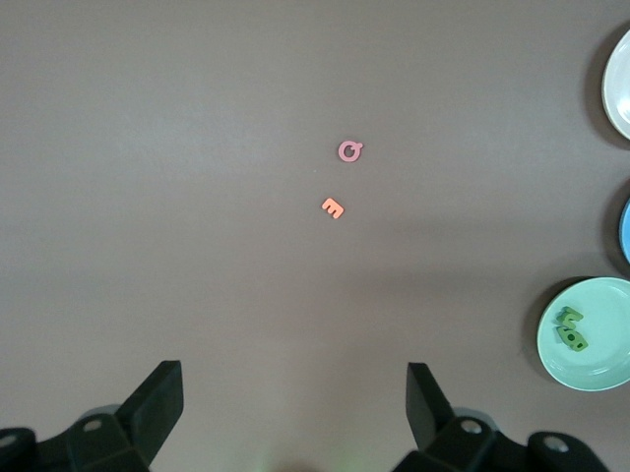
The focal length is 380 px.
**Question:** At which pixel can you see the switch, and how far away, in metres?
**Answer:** I don't see the switch anywhere in the frame.

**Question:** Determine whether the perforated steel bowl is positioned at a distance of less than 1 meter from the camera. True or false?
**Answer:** This image doesn't seem to have a perforated steel bowl in it.

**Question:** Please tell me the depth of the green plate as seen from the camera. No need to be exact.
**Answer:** 0.65 meters

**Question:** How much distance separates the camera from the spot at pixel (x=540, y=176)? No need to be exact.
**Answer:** 0.60 meters

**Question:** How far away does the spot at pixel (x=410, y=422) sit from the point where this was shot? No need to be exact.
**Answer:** 0.14 meters

